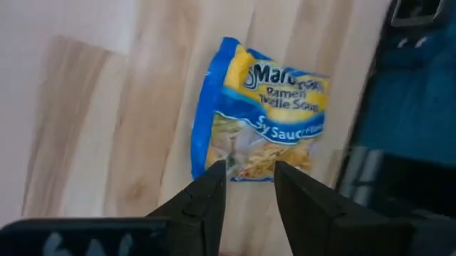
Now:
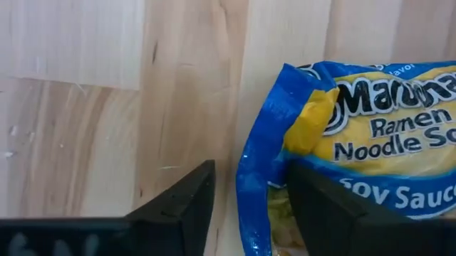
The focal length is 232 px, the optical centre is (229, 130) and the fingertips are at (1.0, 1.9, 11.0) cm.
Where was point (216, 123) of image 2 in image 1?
[172, 85]
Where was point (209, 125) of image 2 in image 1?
[168, 86]
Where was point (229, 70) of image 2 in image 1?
[184, 54]
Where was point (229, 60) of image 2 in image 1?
[185, 47]
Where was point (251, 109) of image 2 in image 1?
[198, 73]
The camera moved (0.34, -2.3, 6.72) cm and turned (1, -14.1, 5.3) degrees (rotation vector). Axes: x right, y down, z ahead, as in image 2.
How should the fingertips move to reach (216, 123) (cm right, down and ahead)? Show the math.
In image 1: (172, 85)
Lens distortion: small
Without the rotation = (172, 85) rotated by (-1, 14.1, -5.3) degrees = (227, 93)
Disparity in y = 93 − 123 = -30 px
Pixels from centre = 93 − 130 = -37 px
Depth = (focal length × move down − pixels from centre × move ahead) ÷ disparity = (232 × (-2.3) − (-37) × 6.72) ÷ (-30) = (-533.6 − (-248.64)) ÷ (-30) = -284.96 ÷ (-30) = 9.5 cm
Right of the camera = (x − centre x) × depth ÷ focal length = (216 − 229) × 9.5 ÷ 232 = -0.5 cm
Down from the camera = (y − centre y) × depth ÷ focal length = (123 − 130) × 9.5 ÷ 232 = -0.3 cm
Offset = (right, down, depth) − fingertips = (-0.5, -0.3, 9.5) − (1.0, 1.9, 11.0) = (-1.5, -2.2, -1.5) cm
Between the fingers? no
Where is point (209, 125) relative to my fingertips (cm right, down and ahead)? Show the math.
In image 1: (168, 86)
Lens distortion: small
Without the rotation = (168, 86) rotated by (-1, 14.1, -5.3) degrees = (223, 95)
Disparity in y = 95 − 125 = -30 px
Pixels from centre = 95 − 130 = -35 px
Depth = (focal length × move down − pixels from centre × move ahead) ÷ disparity = (232 × (-2.3) − (-35) × 6.72) ÷ (-30) = (-533.6 − (-235.2)) ÷ (-30) = -298.4 ÷ (-30) = 9.9 cm
Right of the camera = (x − centre x) × depth ÷ focal length = (209 − 229) × 9.9 ÷ 232 = -0.9 cm
Down from the camera = (y − centre y) × depth ÷ focal length = (125 − 130) × 9.9 ÷ 232 = -0.2 cm
Offset = (right, down, depth) − fingertips = (-0.9, -0.2, 9.9) − (1.0, 1.9, 11.0) = (-1.9, -2.1, -1.1) cm
Between the fingers? no
